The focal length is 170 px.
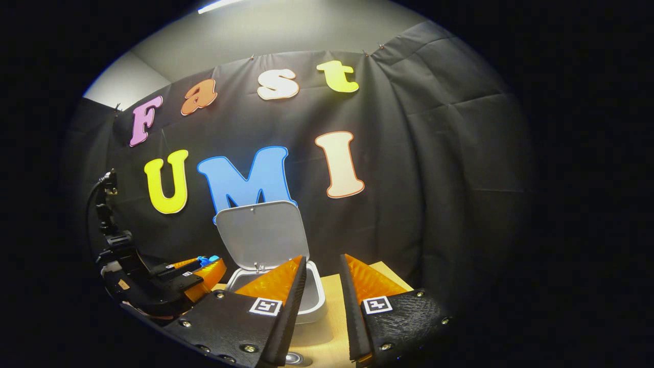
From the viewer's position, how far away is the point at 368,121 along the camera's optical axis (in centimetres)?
64.5

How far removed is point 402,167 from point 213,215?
826 millimetres

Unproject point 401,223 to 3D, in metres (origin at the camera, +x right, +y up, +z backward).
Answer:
(0.369, -0.187, -0.698)

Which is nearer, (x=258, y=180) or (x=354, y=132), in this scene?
(x=258, y=180)

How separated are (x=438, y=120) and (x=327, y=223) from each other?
0.691 m

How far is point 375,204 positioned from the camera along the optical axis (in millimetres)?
666

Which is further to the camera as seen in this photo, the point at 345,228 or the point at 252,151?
the point at 345,228

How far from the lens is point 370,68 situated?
2.112 feet

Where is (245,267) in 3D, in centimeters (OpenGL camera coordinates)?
(-19.1, -21.7, -32.4)

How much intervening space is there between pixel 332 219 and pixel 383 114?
578 millimetres

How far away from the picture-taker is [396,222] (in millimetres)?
691

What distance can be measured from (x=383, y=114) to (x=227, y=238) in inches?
31.21

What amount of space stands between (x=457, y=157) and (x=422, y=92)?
15.08 inches

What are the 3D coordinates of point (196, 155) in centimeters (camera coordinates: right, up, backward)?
(-49.9, 15.0, -48.8)

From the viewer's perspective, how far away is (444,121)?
499mm

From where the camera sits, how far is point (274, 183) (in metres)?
0.563

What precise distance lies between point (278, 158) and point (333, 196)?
0.261 meters

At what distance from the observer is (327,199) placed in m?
0.616

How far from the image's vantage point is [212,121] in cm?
49.6

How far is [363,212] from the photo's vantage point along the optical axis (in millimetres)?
655

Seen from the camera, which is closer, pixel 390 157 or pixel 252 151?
pixel 252 151
